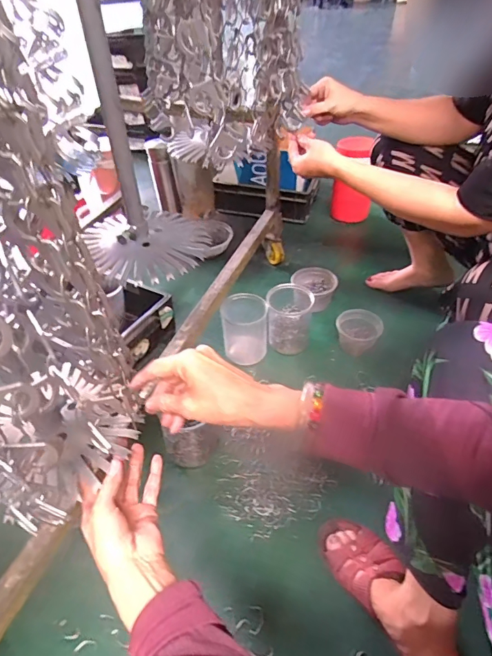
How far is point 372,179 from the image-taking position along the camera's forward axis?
2.305 ft

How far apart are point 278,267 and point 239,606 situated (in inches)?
34.85

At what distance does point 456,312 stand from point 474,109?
1.396ft

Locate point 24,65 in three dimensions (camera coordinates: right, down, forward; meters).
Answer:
(-0.411, -0.487, 0.781)

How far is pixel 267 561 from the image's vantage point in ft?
2.175

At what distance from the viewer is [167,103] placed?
76.2 centimetres

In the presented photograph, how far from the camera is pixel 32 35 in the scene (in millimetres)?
772

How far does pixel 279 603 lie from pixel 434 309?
0.755 m

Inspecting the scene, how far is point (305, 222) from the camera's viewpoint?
1.472m

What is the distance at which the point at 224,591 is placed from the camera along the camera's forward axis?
2.067 feet

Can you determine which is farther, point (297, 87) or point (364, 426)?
point (297, 87)

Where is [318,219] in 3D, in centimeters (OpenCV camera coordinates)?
(25.5, -38.1, 147.8)

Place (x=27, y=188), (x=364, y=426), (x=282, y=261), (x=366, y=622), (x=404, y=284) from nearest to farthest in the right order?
(x=27, y=188) → (x=364, y=426) → (x=366, y=622) → (x=404, y=284) → (x=282, y=261)

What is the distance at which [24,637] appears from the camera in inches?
23.64

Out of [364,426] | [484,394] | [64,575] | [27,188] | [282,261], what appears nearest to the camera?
[27,188]

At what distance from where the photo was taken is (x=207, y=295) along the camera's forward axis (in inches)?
35.63

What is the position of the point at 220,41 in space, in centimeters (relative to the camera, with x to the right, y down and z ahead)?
(-3.9, -42.8, 62.8)

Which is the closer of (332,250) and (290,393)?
(290,393)

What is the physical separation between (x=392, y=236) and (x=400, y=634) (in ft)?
3.144

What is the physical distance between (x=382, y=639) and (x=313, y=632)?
9.3 cm

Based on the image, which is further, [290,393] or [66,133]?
[66,133]

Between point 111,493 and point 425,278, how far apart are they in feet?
3.065

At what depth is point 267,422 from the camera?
362mm
